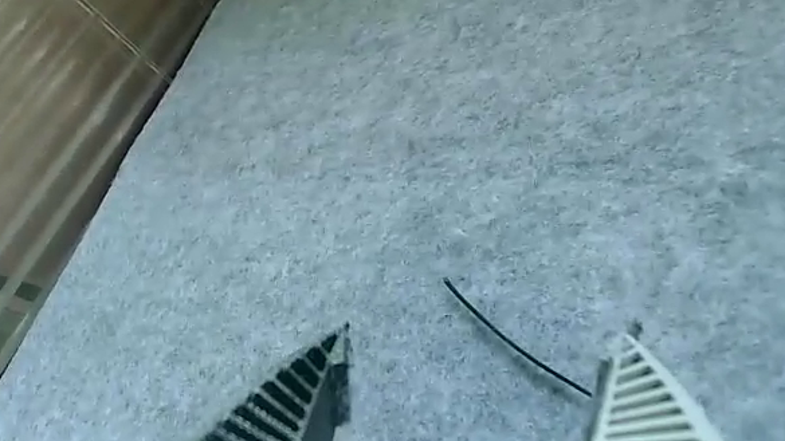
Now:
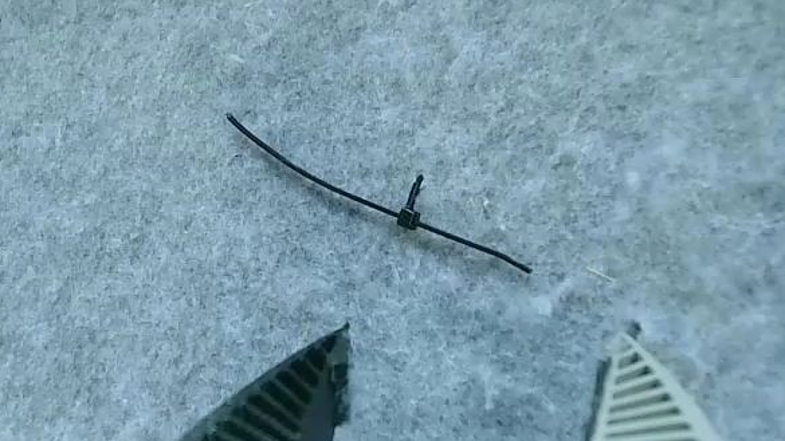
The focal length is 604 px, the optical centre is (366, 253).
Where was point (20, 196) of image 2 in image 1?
[242, 312]
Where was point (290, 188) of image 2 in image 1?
[495, 355]
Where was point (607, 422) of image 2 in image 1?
on the gripper
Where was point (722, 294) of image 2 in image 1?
out of view
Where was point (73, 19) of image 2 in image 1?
[316, 175]
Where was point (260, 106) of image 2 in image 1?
[475, 276]
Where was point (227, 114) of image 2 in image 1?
[444, 278]
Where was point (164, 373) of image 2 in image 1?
out of view
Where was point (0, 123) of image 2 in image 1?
[237, 248]
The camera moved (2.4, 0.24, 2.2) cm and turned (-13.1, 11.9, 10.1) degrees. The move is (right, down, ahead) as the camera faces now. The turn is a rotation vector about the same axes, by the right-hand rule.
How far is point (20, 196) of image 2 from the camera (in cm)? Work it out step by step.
In image 1: (242, 312)
Lens distortion: small
Corrected for the turn = (242, 312) rotated by (13.1, -11.9, -10.1) degrees = (104, 207)
Disparity in x = 104 - 20 = 84 px
Pixels from centre = 104 - 366 = -262 px
Depth = (focal length * move right - pixels from centre * move ahead) / disparity = (604 * 2.4 - (-262) * 2.2) / 84 = (1449.6 - (-576.4)) / 84 = 2026 / 84 = 24.1 cm
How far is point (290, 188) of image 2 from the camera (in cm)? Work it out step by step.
In image 1: (495, 355)
Lens distortion: small
Corrected for the turn = (495, 355) rotated by (13.1, -11.9, -10.1) degrees = (370, 203)
Disparity in x = 370 - 290 = 80 px
Pixels from centre = 370 - 366 = 4 px
Depth = (focal length * move right - pixels from centre * move ahead) / disparity = (604 * 2.4 - 4 * 2.2) / 80 = (1449.6 - 8.8) / 80 = 1440.8 / 80 = 18.0 cm
